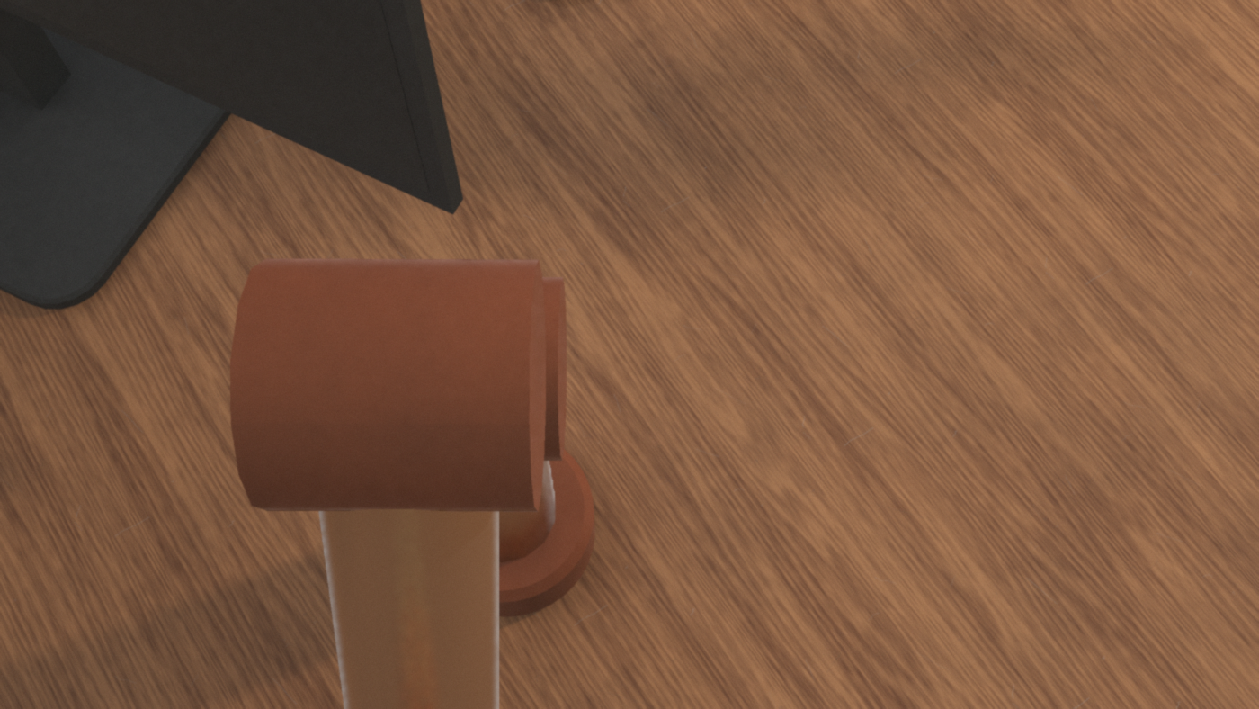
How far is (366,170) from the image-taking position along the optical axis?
1.761ft

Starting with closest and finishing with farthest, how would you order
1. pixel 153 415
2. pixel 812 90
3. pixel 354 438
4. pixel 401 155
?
1. pixel 354 438
2. pixel 401 155
3. pixel 153 415
4. pixel 812 90

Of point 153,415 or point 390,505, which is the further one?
point 153,415

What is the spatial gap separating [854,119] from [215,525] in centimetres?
37.6

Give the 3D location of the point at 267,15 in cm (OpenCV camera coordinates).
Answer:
(-12.4, -11.6, 46.3)

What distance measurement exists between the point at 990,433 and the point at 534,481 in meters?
0.378

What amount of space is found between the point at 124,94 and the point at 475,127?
18.1 centimetres

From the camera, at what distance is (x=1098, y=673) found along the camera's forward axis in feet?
1.931

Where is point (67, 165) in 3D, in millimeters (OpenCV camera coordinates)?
(-283, -95, 679)

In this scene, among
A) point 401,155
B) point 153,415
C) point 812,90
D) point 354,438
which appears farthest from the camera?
point 812,90

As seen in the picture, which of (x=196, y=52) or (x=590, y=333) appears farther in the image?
(x=590, y=333)

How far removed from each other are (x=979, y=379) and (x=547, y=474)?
0.236 m

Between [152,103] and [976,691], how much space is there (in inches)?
19.45

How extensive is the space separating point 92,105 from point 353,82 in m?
0.285

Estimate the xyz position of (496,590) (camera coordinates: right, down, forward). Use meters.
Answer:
(-0.036, 0.064, 0.364)

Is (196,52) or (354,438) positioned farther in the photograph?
(196,52)

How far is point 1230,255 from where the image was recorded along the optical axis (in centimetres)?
67.2

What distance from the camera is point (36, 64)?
673mm

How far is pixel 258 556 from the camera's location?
608 millimetres

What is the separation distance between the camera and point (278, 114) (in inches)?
20.85

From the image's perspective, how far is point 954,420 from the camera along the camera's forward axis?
63.6 cm

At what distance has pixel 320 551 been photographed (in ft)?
2.000

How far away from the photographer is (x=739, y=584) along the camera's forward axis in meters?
0.604
